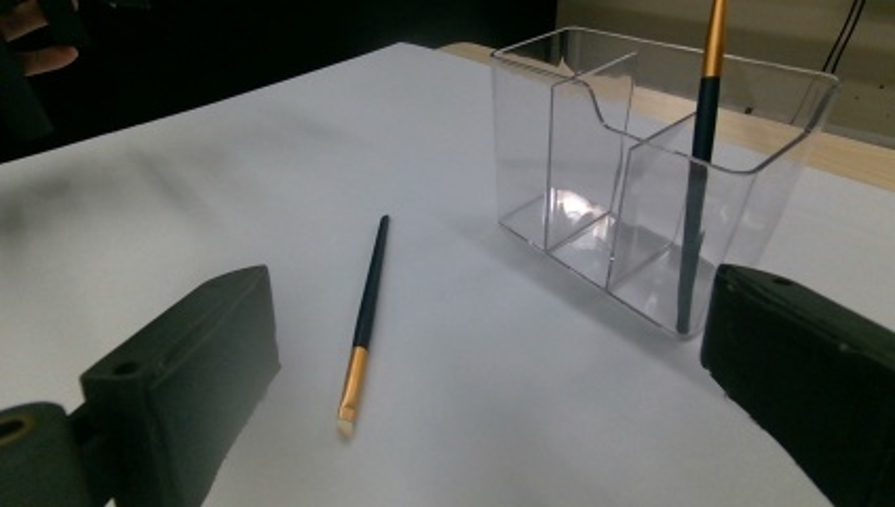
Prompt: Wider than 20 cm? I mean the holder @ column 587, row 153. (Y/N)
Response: N

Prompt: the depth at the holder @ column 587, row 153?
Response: about 19.3 cm

